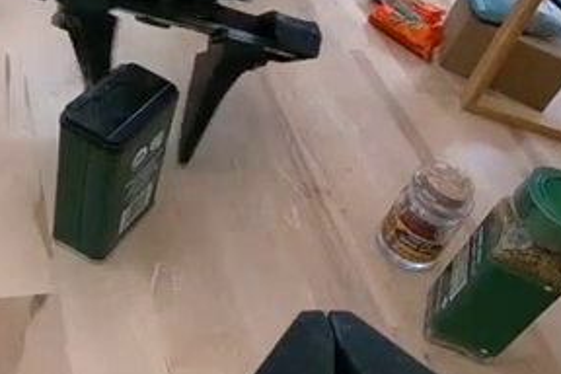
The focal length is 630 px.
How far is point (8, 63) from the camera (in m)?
0.402
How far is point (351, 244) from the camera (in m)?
0.386
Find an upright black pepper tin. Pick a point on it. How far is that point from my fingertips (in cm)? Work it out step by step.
Where the fingertips would meet: pixel (331, 346), depth ≈ 10.9 cm
Upright black pepper tin: pixel (113, 156), depth ≈ 27.4 cm
Ahead = object depth − fingertip depth = 27.4 − 10.9 = 16.5 cm
Right of the fingertips ≈ -7.8 cm
Down from the fingertips ≈ -5.4 cm
Distance = √(ahead² + right² + down²) = √(16.5² + (-7.8)² + (-5.4)²) = 19.0 cm
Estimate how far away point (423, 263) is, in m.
0.383
